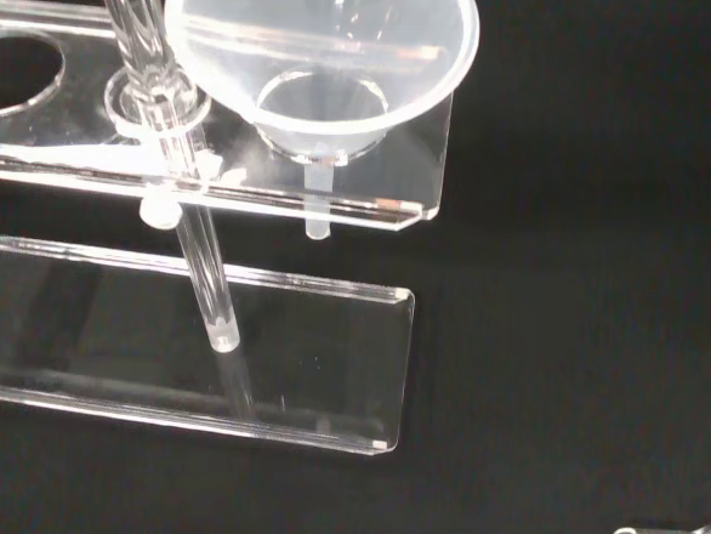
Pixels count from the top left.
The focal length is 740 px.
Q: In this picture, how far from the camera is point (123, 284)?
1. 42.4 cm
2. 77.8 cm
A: 1
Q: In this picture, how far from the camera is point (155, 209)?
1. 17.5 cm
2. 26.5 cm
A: 2
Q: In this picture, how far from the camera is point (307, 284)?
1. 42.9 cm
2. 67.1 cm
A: 1
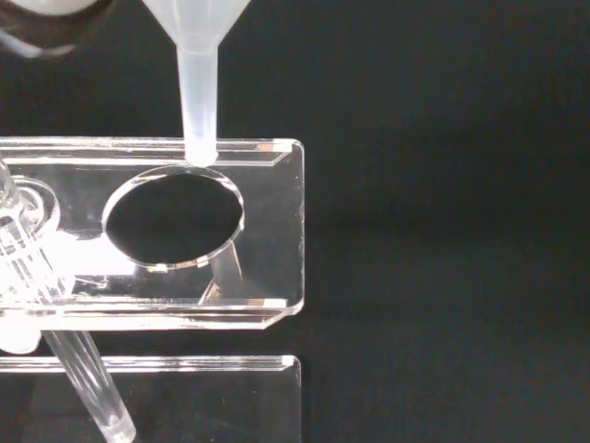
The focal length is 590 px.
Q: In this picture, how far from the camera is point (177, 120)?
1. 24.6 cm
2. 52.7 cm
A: 2
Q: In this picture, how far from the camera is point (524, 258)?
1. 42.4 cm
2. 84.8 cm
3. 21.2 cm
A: 1
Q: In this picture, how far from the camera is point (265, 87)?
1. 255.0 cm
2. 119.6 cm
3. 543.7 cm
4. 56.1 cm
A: 4
